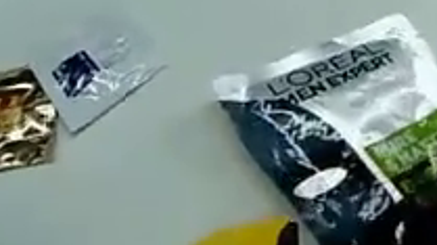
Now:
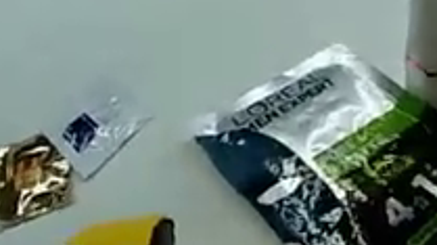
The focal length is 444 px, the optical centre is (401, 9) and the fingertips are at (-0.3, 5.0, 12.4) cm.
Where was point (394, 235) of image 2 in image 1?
out of view
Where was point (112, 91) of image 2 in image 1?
[119, 30]
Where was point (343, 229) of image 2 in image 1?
[396, 238]
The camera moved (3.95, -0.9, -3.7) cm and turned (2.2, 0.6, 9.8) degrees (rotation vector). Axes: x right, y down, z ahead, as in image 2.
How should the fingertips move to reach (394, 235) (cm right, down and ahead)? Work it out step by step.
Match in image 1: out of view, so can't triangulate
Depth by eye ~ 18.9 cm
Right of the camera ~ -0.3 cm
Down from the camera ~ 10.6 cm
From the fingertips = (right, down, depth) - fingertips = (-0.3, 10.6, 18.9) - (-0.3, 5.0, 12.4) = (0.0, 5.6, 6.5) cm
If I closed now, would that point be between the fingertips? no
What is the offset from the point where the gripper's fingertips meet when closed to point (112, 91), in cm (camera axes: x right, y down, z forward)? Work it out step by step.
Match in image 1: (119, 30)
Lens distortion: too large to triangulate
Depth by eye ~ 24.6 cm
Right of the camera ~ -19.2 cm
Down from the camera ~ 5.5 cm
From the fingertips = (right, down, depth) - fingertips = (-19.2, 5.5, 24.6) - (-0.3, 5.0, 12.4) = (-18.9, 0.5, 12.2) cm
If I closed now, would that point be between the fingertips? no
